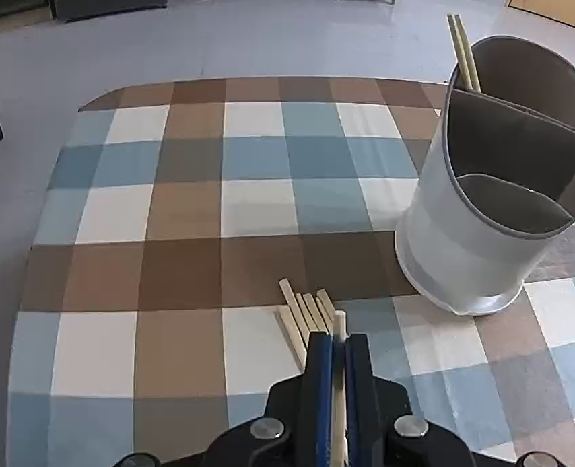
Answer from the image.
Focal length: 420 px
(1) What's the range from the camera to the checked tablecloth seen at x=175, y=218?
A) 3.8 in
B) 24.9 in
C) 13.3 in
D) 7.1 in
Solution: C
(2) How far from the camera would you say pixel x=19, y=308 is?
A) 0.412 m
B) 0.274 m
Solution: B
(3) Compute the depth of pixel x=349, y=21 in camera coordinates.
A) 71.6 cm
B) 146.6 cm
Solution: B
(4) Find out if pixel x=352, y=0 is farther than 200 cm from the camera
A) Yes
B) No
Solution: B
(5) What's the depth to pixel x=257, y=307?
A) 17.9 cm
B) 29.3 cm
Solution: B
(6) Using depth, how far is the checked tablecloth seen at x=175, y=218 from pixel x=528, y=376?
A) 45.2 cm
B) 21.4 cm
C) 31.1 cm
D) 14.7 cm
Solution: C
